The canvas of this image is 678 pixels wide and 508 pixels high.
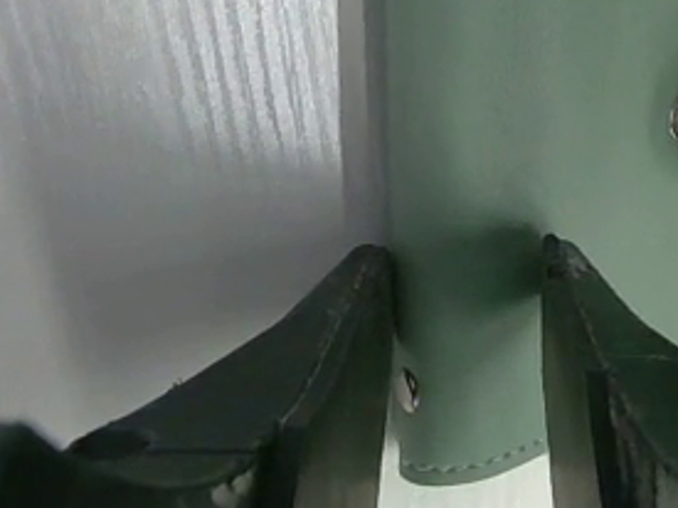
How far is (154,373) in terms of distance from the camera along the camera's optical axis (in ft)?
0.47

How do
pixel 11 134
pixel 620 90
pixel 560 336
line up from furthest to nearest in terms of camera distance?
pixel 620 90
pixel 11 134
pixel 560 336

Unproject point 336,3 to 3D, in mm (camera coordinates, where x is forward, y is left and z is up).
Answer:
(139, 0, 37)

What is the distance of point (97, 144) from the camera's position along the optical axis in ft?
0.42

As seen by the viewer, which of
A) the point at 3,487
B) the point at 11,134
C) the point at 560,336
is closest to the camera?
the point at 3,487

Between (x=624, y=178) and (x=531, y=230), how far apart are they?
0.065 feet

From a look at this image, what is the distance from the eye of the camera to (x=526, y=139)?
141mm

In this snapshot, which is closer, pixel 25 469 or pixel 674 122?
pixel 25 469

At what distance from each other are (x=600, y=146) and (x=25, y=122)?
83mm

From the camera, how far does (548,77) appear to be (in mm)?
139

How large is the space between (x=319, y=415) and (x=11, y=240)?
0.06 m

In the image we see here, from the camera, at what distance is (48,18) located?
0.12 meters

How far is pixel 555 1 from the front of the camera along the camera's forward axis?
0.444 ft

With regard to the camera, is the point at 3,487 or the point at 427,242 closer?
the point at 3,487

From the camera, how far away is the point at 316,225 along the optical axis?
14.8 centimetres

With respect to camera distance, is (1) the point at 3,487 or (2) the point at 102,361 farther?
(2) the point at 102,361

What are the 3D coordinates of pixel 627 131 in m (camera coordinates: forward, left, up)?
(0.149, -0.046, 0.019)

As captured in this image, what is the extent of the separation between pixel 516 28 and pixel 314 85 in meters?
0.03

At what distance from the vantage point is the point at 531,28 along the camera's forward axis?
13.5 cm

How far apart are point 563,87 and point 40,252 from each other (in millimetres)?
77

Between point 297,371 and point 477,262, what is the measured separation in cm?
5.7

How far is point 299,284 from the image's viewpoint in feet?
0.49

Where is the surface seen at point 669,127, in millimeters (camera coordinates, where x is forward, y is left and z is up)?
(155, -55, 21)
